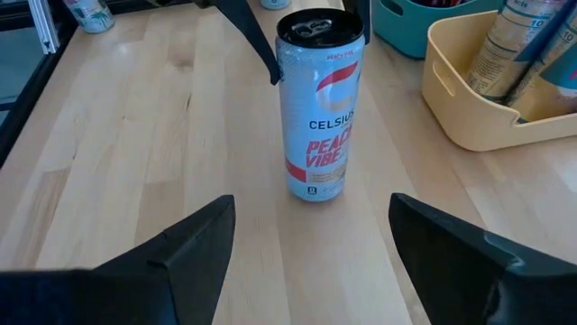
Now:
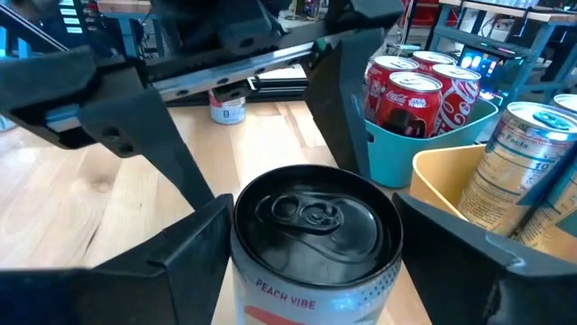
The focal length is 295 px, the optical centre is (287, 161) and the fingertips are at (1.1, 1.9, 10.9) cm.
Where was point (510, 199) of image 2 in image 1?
[508, 56]
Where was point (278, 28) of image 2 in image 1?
out of view
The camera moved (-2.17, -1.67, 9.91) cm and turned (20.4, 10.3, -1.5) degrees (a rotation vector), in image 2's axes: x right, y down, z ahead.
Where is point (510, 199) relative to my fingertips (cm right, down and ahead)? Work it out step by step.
In image 1: (508, 56)
Lens distortion: small
Without the rotation = (508, 56) rotated by (-20.4, -10.3, 1.5) degrees = (427, 174)
Disparity in x = 427 - 510 = -83 px
Pixels from centre = 427 - 287 = 140 px
Depth = (focal length × move right - pixels from centre × move ahead) / disparity = (295 × (-2.17) - 140 × 9.91) / (-83) = (-640.15 - 1387.4) / (-83) = -2027.55 / (-83) = 24.4 cm
Right of the camera ≈ 18.7 cm
Down from the camera ≈ 3.2 cm
Offset = (right, down, depth) - fingertips = (18.7, 3.2, 24.4) - (1.1, 1.9, 10.9) = (17.6, 1.3, 13.5) cm
Between the fingers? no
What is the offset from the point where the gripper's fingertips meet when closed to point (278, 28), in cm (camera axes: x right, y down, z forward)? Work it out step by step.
In image 1: out of view, so can't triangulate
Estimated depth ≈ 14.2 cm
Right of the camera = (x - centre x) × depth / focal length = (278 - 287) × 14.2 / 295 = -0.4 cm
Down from the camera = (y - centre y) × depth / focal length = (28 - 161) × 14.2 / 295 = -6.4 cm
Offset = (right, down, depth) - fingertips = (-0.4, -6.4, 14.2) - (1.1, 1.9, 10.9) = (-1.5, -8.3, 3.3) cm
Between the fingers? no
